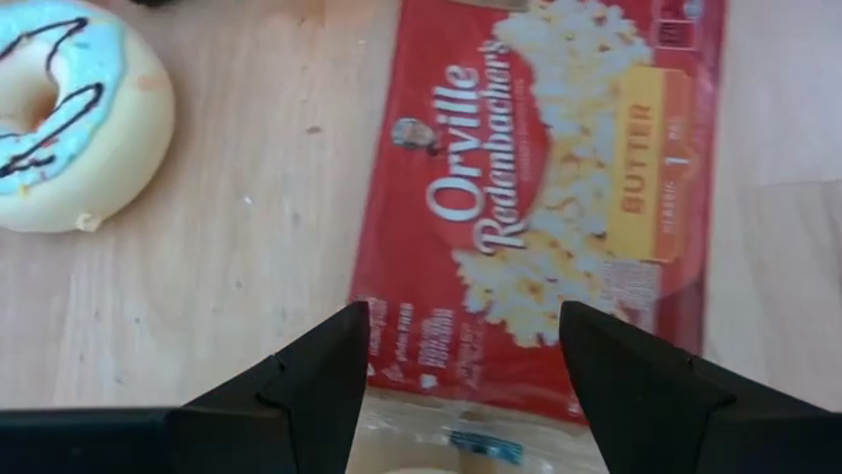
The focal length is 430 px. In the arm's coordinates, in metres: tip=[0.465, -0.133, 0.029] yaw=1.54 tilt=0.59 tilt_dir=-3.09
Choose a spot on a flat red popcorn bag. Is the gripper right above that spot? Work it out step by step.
Flat red popcorn bag: at (553, 198)
Where the gripper would land: (462, 319)
Gap right in the image ≈ 0.029 m
Gap up in the image ≈ 0.036 m
Image right, in the arm's axes = (cos(yaw), sin(yaw)) = (cos(1.54), sin(1.54)) = (0.031, 1.000)
Image up, in the arm's axes = (-sin(yaw), cos(yaw)) = (-1.000, 0.031)
Move = gap right × image right + gap up × image up = 0.029 × (0.031, 1.000) + 0.036 × (-1.000, 0.031) = (-0.035, 0.030) m
Target = tip + move = (0.465, -0.133) + (-0.035, 0.030) = (0.430, -0.103) m
Distance to move = √((-0.035)² + 0.030²) = 0.046 m
Lined up (within 0.02 m)? 0.046 ≥ 0.02, so no
